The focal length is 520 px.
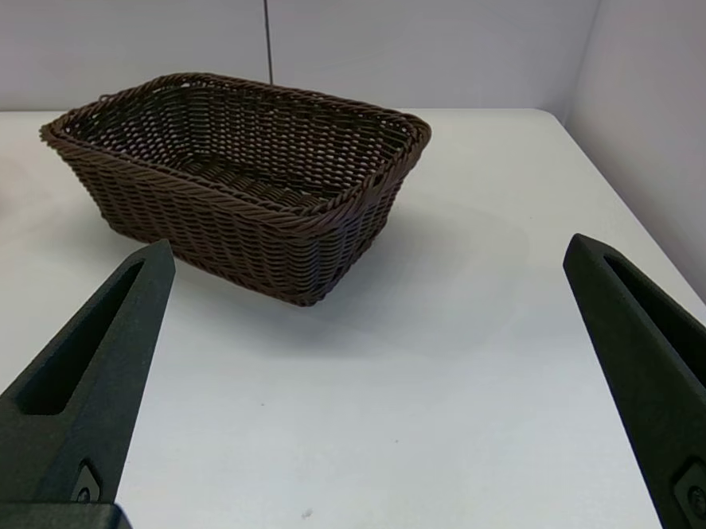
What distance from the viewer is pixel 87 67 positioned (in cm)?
69.5

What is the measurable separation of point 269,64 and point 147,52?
16.6 centimetres

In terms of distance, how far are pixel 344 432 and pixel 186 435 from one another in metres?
0.095

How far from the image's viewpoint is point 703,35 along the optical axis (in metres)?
0.473

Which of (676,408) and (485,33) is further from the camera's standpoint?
(485,33)

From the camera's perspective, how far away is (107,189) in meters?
0.421

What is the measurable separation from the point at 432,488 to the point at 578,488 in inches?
3.11

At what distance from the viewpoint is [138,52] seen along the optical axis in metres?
0.683

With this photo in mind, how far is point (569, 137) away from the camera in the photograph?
65.8 cm

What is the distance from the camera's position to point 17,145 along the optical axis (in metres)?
0.639

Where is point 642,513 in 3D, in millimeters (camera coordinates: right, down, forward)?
(150, 130, 273)

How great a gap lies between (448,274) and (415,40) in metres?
0.386

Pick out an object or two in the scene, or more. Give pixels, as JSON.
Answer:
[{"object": "dark basket", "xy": [235, 180]}]

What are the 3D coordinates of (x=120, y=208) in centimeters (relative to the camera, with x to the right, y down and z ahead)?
(-20.2, -4.8, 43.3)

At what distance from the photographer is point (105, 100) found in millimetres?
461

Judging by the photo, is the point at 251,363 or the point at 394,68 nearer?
the point at 251,363

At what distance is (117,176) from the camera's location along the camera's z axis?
1.271 feet

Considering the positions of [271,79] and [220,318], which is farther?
[271,79]
